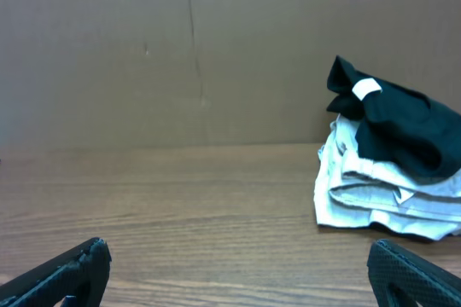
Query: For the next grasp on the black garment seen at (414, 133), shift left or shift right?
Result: right
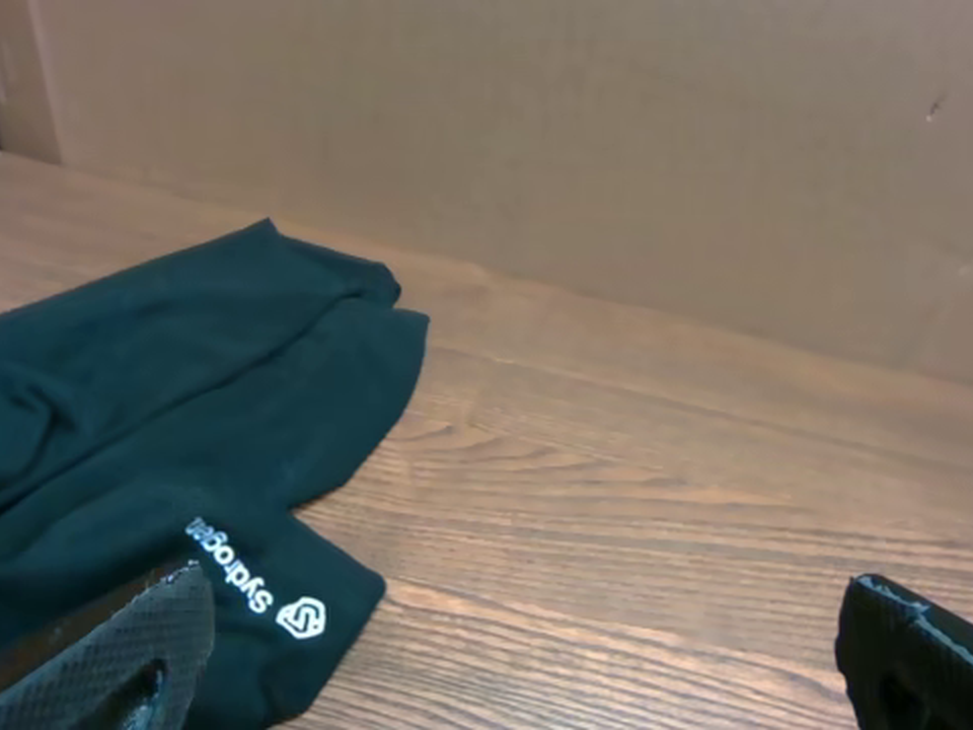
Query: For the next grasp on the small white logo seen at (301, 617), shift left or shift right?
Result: left
